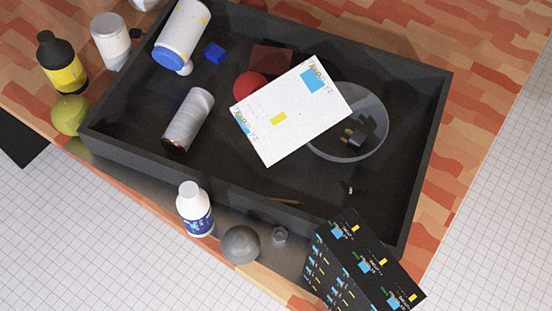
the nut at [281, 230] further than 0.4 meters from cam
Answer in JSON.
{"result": true}

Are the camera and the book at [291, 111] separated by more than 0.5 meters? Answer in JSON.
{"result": true}

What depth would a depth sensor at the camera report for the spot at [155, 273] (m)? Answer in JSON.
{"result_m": 1.532}

